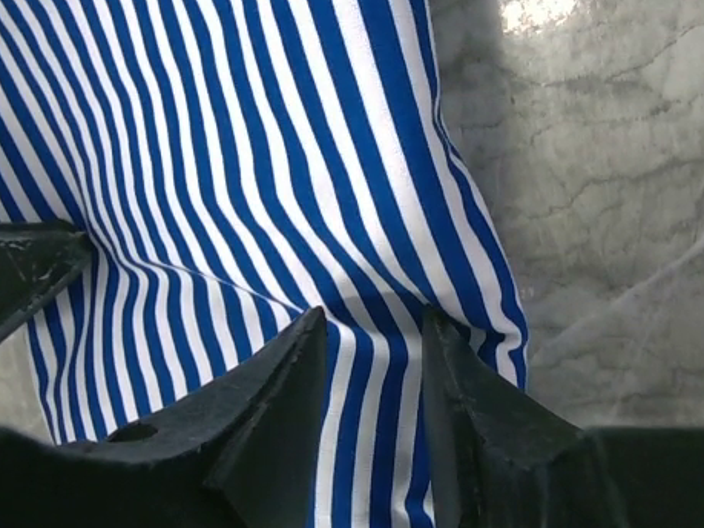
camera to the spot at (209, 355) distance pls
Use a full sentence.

From the viewpoint of this photo, the spot at (209, 355) is 0.182 metres away.

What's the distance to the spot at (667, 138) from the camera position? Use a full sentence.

The camera is separated from the spot at (667, 138) by 0.110 metres.

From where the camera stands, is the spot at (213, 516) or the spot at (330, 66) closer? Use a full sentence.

Looking at the spot at (213, 516) and the spot at (330, 66), what sits nearer the lens is the spot at (213, 516).

